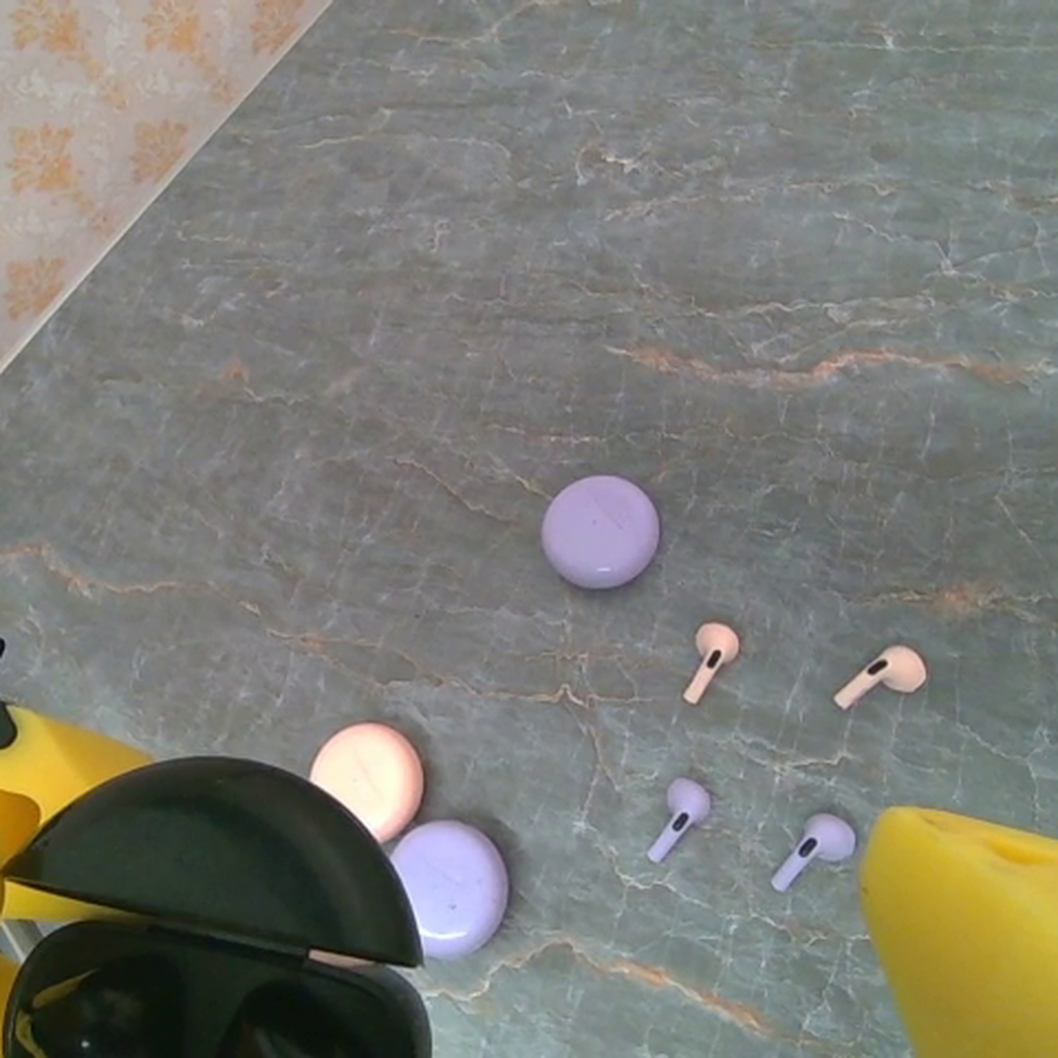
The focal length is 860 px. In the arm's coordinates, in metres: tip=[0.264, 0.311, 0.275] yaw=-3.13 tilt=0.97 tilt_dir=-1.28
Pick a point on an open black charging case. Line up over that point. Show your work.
Open black charging case: pixel (210, 915)
Spot straight below the gripper: (694, 916)
Error right in the image ≈ -0.018 m
Error up in the image ≈ -0.007 m
Image right, in the arm's axes = (cos(yaw), sin(yaw)) = (cos(-3.13), sin(-3.13)) = (-1.000, -0.012)
Image up, in the arm's axes = (-sin(yaw), cos(yaw)) = (0.012, -1.000)
Move = error right × image right + error up × image up = -0.018 × (-1.000, -0.012) + (-0.007) × (0.012, -1.000) = (0.018, 0.007) m
Goal = tip + move = (0.264, 0.311) + (0.018, 0.007) = (0.282, 0.318) m
Distance to move = √(0.018² + 0.007²) = 0.019 m
Lined up to begin with (within 0.02 m)? 0.019 < 0.02, so yes
